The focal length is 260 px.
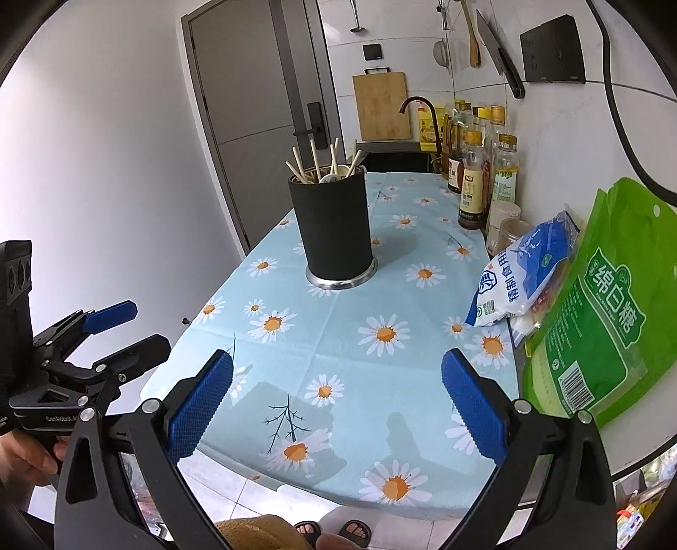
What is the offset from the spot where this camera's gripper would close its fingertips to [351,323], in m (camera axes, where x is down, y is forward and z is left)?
(0.018, 0.206, -0.020)

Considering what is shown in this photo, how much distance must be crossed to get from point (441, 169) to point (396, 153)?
45.2 cm

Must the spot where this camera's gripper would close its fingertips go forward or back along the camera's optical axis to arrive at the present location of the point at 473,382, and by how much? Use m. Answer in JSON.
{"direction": "back", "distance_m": 0.049}

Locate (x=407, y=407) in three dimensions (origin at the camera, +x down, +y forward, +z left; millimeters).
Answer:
(126, 231, -72)

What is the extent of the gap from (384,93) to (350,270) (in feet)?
3.631

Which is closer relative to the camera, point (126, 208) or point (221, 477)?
point (221, 477)

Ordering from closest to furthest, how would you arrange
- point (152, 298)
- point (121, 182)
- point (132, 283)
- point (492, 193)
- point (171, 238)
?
point (492, 193), point (121, 182), point (132, 283), point (152, 298), point (171, 238)

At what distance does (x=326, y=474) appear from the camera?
0.189 m

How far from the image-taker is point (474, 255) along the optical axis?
40.5 cm

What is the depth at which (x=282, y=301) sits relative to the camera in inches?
15.33

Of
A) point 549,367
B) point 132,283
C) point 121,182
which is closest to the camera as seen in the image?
point 549,367

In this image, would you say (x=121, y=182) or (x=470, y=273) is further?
(x=121, y=182)

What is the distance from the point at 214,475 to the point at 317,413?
0.436 feet

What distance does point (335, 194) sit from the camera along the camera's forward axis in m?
0.312

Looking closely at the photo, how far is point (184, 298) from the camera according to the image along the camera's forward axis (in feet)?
4.945

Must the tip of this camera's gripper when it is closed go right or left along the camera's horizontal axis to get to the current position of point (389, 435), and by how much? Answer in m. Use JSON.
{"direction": "right", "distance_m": 0.050}

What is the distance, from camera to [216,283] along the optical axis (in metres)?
1.799

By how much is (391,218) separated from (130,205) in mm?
1362

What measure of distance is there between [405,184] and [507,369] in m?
0.628

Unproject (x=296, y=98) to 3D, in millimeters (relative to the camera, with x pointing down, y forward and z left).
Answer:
(-1000, 1157, 212)

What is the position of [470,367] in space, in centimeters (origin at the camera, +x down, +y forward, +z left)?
(3.5, 8.9, -5.4)

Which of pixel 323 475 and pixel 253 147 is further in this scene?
pixel 253 147

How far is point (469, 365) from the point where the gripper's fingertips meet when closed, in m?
0.065

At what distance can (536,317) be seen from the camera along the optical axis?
231mm

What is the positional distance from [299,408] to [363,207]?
0.268m

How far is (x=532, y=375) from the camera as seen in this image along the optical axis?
0.199 m

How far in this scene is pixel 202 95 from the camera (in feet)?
3.974
